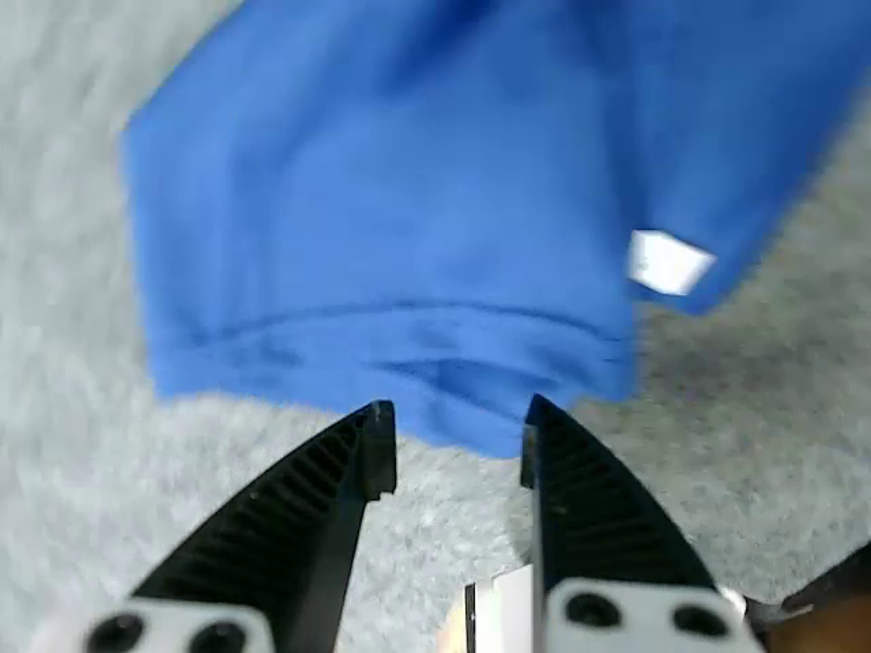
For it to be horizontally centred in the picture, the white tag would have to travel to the left.
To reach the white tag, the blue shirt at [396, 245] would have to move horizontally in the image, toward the right.
